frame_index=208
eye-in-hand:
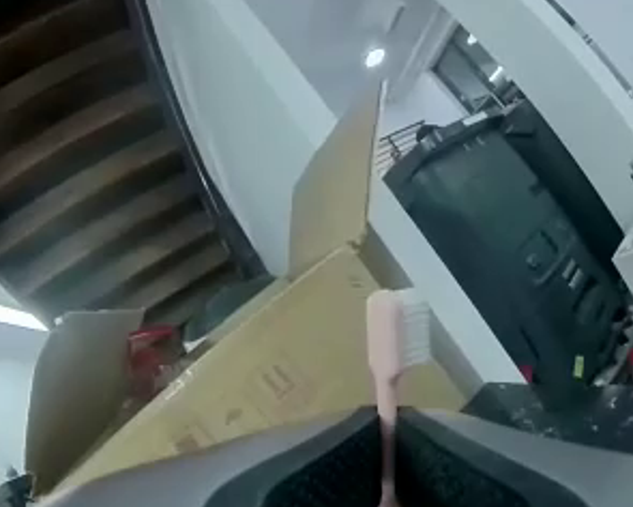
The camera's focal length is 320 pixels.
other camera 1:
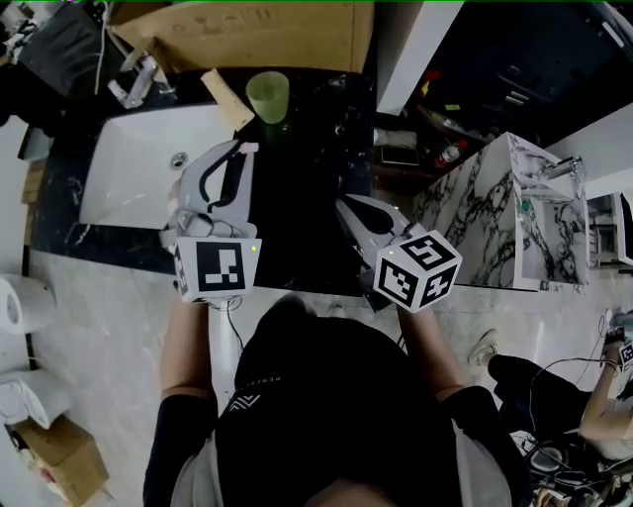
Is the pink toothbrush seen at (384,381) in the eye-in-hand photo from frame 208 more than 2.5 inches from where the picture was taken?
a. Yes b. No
a
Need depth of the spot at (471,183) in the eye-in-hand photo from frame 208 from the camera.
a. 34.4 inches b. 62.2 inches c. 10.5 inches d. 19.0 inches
a
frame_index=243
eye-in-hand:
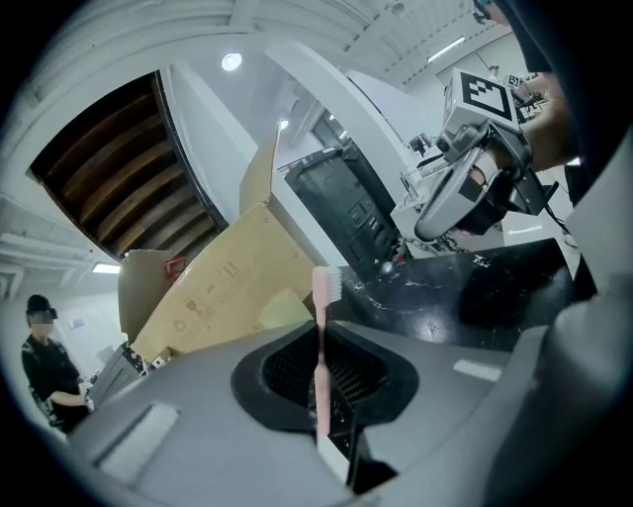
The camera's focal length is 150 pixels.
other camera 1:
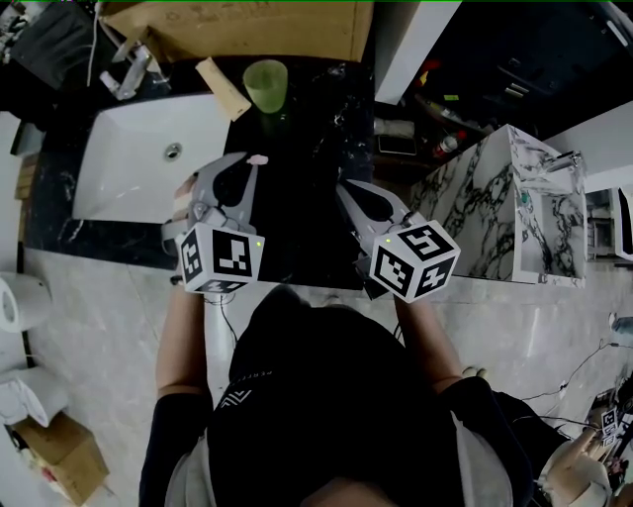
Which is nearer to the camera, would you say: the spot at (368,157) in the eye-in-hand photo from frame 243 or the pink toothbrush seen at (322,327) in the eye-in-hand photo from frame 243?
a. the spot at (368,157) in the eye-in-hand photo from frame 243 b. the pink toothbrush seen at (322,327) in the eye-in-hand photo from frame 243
b
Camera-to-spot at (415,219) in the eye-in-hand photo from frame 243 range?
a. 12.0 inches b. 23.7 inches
b
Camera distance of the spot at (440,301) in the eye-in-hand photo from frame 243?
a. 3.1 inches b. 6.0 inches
b
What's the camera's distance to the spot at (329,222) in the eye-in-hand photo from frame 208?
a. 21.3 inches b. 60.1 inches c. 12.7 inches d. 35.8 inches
a
